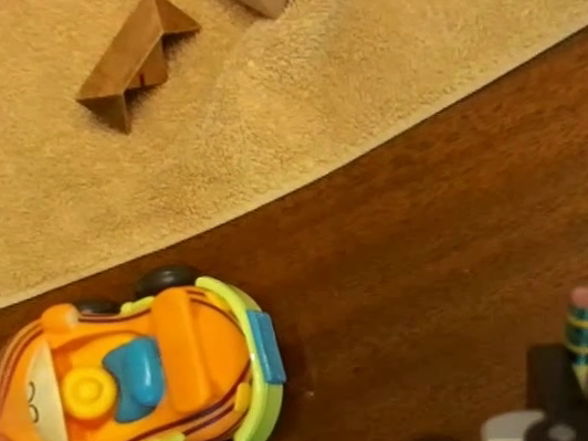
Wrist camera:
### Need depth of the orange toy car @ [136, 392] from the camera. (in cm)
The depth is 31.6 centimeters.

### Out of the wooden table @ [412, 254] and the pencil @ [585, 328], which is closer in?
The closer one is the pencil.

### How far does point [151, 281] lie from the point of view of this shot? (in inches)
That's 14.3 inches.

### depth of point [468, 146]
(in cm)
That's 35.3 centimeters.

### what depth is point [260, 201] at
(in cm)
Looks like 38.5 centimeters.

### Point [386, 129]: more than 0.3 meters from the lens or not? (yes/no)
Yes.

